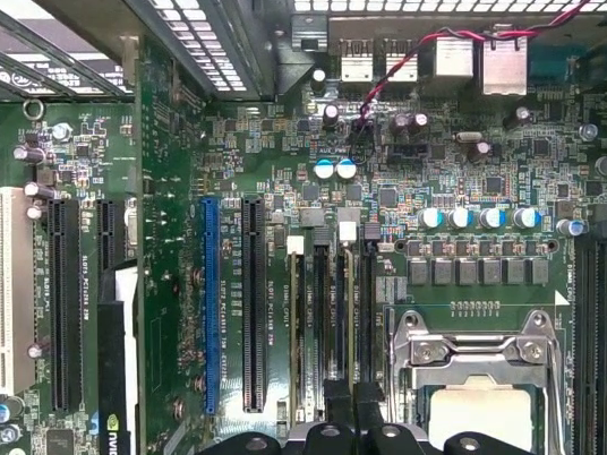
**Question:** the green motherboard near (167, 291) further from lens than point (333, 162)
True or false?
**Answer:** False

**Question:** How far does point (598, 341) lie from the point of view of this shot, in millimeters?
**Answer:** About 190 mm

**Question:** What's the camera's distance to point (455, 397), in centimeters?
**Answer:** About 18.6 cm

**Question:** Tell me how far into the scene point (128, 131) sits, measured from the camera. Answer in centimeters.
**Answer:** About 19.8 cm

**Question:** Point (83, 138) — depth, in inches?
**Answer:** About 7.8 in

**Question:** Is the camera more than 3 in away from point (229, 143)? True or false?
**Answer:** True

